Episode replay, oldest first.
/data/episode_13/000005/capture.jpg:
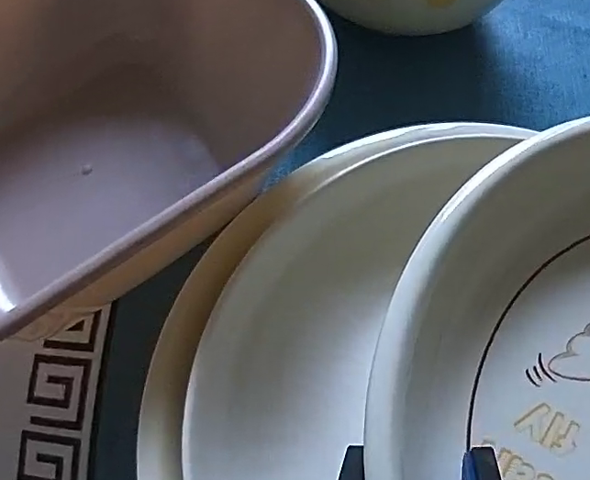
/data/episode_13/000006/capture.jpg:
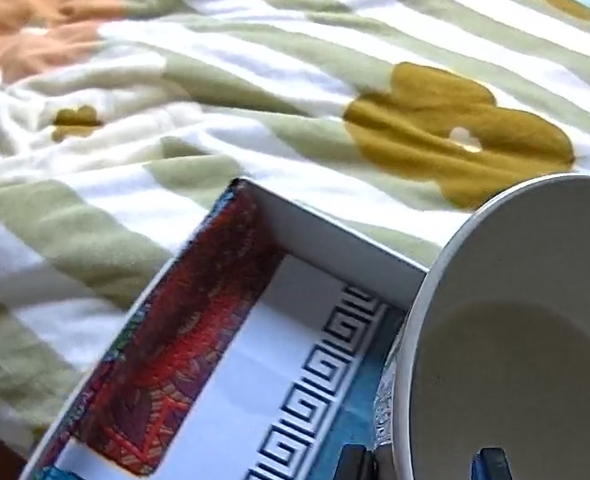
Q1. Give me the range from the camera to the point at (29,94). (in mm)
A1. 629

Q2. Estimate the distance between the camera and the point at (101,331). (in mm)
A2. 475

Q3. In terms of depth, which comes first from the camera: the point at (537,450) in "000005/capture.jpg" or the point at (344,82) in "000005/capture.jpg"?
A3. point at (537,450) in "000005/capture.jpg"

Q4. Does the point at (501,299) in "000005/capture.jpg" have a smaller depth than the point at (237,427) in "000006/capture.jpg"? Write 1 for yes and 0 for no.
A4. 1

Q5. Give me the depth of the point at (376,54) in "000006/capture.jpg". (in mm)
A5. 720

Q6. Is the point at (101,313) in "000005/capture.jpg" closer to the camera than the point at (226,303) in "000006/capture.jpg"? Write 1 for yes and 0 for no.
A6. 1

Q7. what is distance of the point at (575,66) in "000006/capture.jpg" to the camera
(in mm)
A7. 792

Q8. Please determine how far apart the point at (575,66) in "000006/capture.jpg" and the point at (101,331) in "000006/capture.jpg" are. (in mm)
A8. 770

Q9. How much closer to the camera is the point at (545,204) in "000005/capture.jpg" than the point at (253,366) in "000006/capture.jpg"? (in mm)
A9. 140

